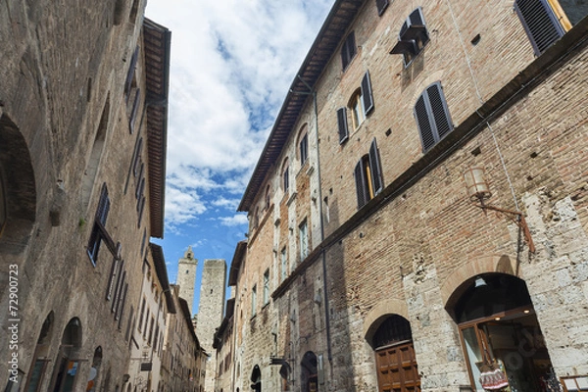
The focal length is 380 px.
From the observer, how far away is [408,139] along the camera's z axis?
8.29 meters

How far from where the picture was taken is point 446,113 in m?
7.30

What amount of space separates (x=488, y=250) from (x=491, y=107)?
232 centimetres

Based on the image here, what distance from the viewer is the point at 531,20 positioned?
236 inches

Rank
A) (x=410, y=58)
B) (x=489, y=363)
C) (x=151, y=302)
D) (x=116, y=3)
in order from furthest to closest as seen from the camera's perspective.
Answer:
(x=151, y=302) > (x=410, y=58) > (x=116, y=3) > (x=489, y=363)

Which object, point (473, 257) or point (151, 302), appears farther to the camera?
point (151, 302)

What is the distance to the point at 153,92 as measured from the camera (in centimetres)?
1215

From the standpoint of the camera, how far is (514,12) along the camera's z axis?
6371mm

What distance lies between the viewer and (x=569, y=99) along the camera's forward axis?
5.12 meters

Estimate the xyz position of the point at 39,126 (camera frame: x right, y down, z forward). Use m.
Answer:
(-2.70, -0.73, 4.00)

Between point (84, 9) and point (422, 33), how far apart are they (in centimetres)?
682

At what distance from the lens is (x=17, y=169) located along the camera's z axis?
400 cm

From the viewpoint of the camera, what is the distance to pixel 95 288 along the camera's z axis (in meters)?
8.85

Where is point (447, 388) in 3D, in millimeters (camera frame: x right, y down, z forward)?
(2425, 3045, 5953)

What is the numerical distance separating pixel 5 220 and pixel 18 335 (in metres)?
1.46

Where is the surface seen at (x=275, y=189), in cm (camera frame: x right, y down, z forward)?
(-86, -30, 1791)

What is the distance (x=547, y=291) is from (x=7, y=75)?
20.8 feet

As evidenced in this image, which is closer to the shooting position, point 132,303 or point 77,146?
point 77,146

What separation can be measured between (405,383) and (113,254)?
304 inches

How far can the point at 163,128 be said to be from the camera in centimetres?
1344

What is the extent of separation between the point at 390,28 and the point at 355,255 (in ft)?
19.6

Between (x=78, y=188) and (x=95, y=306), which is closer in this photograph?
(x=78, y=188)

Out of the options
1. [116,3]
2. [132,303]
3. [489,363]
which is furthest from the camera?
[132,303]
